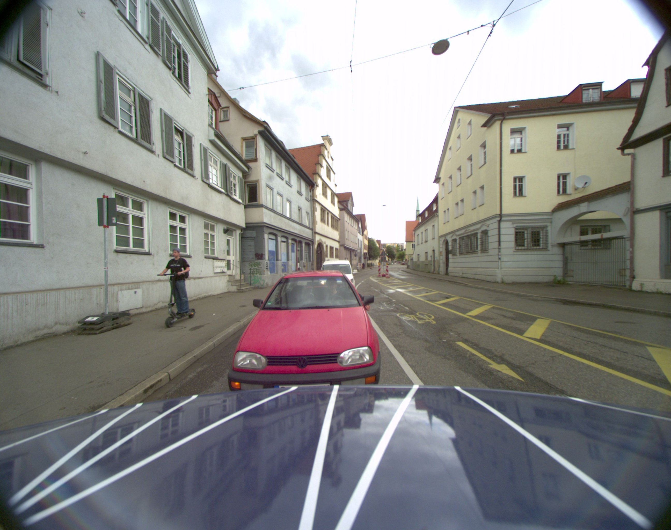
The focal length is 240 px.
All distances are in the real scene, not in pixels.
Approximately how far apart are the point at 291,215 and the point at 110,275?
44.7ft

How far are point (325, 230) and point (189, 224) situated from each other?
18.8 metres

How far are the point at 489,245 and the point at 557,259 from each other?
12.3 feet

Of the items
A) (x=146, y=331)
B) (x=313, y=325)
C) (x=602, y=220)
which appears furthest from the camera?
(x=602, y=220)

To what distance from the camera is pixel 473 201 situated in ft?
61.5

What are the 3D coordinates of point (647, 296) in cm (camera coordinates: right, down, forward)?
(1273, 119, 965)

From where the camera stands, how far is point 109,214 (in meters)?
5.16

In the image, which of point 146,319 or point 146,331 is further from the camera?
point 146,319

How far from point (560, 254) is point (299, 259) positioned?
18.5 m

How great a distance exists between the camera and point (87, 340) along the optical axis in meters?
4.82

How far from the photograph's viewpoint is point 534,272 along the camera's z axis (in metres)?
15.2

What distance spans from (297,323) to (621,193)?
16.5 metres

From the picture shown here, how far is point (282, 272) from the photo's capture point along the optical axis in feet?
55.4

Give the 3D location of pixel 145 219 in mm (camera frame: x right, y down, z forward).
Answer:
(-5829, -1466, 7189)

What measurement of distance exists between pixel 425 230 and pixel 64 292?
115 ft

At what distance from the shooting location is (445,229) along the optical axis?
82.5 ft

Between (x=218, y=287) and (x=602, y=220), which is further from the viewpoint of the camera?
(x=602, y=220)

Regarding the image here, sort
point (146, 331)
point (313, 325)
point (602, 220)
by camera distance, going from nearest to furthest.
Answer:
point (313, 325) < point (146, 331) < point (602, 220)

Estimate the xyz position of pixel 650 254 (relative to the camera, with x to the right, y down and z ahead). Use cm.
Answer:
(1322, -56, 992)

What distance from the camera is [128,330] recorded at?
574 cm

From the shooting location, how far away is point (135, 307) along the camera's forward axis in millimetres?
6565

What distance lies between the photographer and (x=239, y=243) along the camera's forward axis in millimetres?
13426

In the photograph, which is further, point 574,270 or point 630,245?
point 574,270
